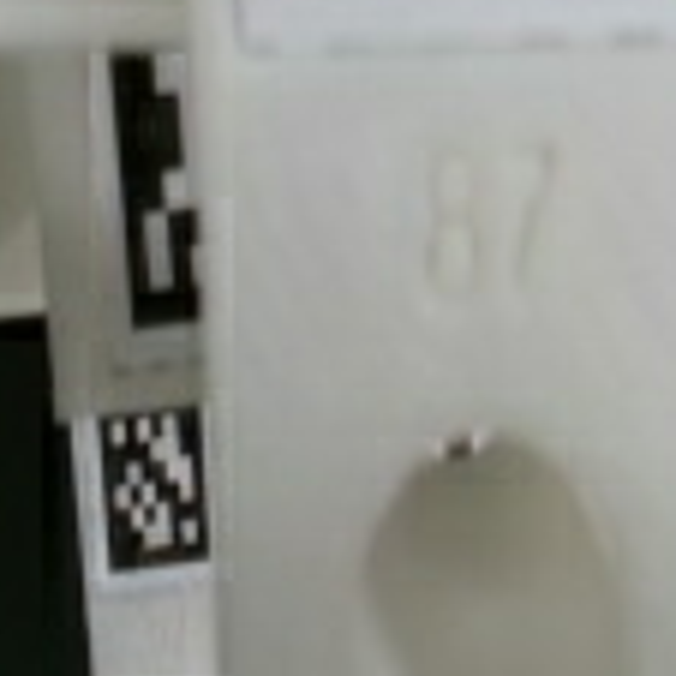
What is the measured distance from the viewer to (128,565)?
0.639 feet

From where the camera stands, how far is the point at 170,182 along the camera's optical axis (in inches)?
4.46

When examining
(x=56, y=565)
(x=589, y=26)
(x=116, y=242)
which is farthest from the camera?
(x=56, y=565)

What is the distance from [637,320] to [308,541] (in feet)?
0.07

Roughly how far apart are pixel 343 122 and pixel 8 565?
193 millimetres

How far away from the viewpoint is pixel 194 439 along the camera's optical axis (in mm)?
190

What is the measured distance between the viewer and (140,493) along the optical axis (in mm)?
192

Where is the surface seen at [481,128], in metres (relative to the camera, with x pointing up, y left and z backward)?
(0.007, -0.008, -0.055)

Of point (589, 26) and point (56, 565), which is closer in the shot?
point (589, 26)

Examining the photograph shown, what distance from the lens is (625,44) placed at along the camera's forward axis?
54mm

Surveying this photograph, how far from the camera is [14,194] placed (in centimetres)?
13.3

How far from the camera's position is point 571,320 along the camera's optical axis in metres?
0.06

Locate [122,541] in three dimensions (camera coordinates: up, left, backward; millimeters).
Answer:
(-23, 43, -194)

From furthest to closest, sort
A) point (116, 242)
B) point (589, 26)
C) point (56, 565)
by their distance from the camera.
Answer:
1. point (56, 565)
2. point (116, 242)
3. point (589, 26)

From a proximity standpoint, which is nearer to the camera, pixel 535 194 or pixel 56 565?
pixel 535 194

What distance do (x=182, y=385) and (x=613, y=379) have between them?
69 mm

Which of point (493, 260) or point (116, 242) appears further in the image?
point (116, 242)

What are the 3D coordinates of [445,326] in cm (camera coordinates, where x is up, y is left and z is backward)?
(0.0, -0.7, -5.7)

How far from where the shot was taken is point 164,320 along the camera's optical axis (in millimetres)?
116

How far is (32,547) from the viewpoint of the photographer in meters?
0.23

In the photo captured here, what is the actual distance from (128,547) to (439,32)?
0.15 meters

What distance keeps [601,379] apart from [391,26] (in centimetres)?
1.8
